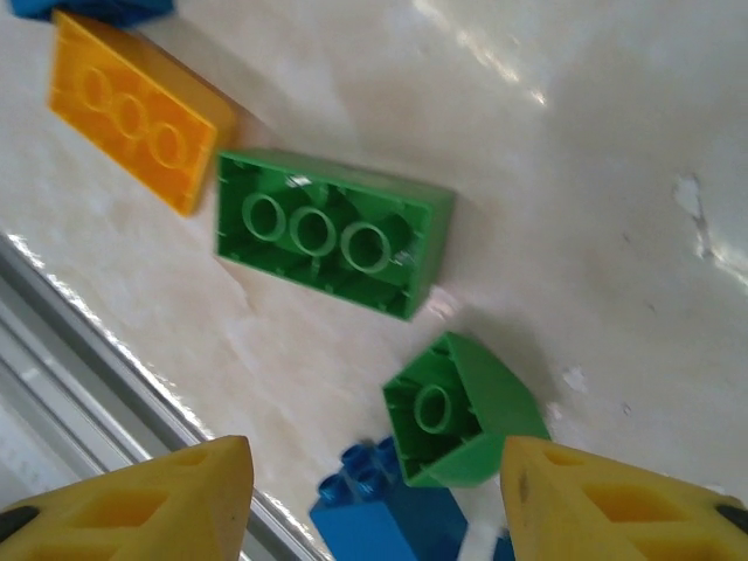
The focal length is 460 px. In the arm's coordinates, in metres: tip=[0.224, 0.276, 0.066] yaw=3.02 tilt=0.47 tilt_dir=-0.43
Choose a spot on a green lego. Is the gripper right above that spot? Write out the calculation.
Green lego: pixel (456, 402)
Where the gripper would land: (445, 362)
Error right in the picture ~ 0.006 m
Error up in the picture ~ -0.007 m
Picture right, in the arm's axes = (cos(yaw), sin(yaw)) = (cos(3.02), sin(3.02)) = (-0.993, 0.121)
Picture up, in the arm's axes = (-sin(yaw), cos(yaw)) = (-0.121, -0.993)
Move = error right * picture right + error up * picture up = 0.006 * (-0.993, 0.121) + (-0.007) * (-0.121, -0.993) = (-0.005, 0.008) m
Target = tip + move = (0.224, 0.276) + (-0.005, 0.008) = (0.219, 0.284) m
Distance to move = sqrt((-0.005)**2 + 0.008**2) = 0.009 m
Lined up (within 0.02 m)? 0.009 < 0.02, so yes
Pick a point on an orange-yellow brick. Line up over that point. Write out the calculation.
Orange-yellow brick: pixel (129, 98)
Where the gripper would land: (445, 362)
Error right in the picture ~ -0.097 m
Error up in the picture ~ 0.074 m
Picture right, in the arm's axes = (cos(yaw), sin(yaw)) = (cos(3.02), sin(3.02)) = (-0.993, 0.121)
Picture up, in the arm's axes = (-sin(yaw), cos(yaw)) = (-0.121, -0.993)
Move = error right * picture right + error up * picture up = -0.097 * (-0.993, 0.121) + 0.074 * (-0.121, -0.993) = (0.087, -0.085) m
Target = tip + move = (0.224, 0.276) + (0.087, -0.085) = (0.311, 0.191) m
Distance to move = sqrt(0.087**2 + (-0.085)**2) = 0.122 m
Already lined up (within 0.02 m)? 0.122 >= 0.02, so no
